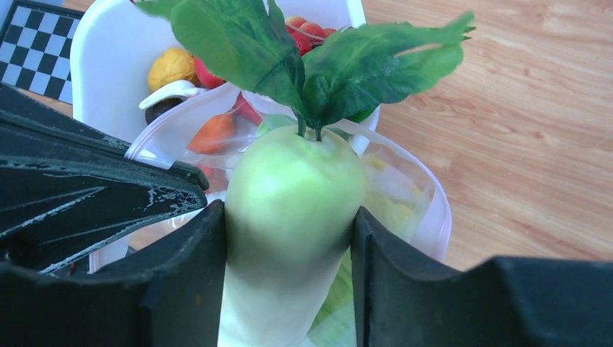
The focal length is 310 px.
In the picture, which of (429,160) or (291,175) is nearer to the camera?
(291,175)

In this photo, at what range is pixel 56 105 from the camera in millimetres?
530

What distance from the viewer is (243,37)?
0.10 m

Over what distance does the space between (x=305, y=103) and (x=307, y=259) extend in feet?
0.20

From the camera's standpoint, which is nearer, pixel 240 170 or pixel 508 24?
pixel 240 170

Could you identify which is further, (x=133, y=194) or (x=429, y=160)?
(x=429, y=160)

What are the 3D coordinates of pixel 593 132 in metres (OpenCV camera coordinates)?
(0.345, -0.046, 0.364)

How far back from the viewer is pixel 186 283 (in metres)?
0.09

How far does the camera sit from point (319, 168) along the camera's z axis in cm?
11.0

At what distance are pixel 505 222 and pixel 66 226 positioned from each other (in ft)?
1.38

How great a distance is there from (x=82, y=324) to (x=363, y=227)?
8.5 cm

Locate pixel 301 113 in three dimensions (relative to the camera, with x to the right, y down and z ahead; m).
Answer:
(-0.001, -0.021, 0.109)

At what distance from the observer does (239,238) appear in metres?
0.12

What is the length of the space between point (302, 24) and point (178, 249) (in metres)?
0.35

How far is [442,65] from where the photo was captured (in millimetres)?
105

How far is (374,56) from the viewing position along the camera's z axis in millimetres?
105

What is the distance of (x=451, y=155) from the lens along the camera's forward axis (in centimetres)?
39.5

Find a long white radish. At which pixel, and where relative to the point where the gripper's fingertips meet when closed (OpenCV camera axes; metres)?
(293, 195), offset (0.002, -0.010, -0.041)
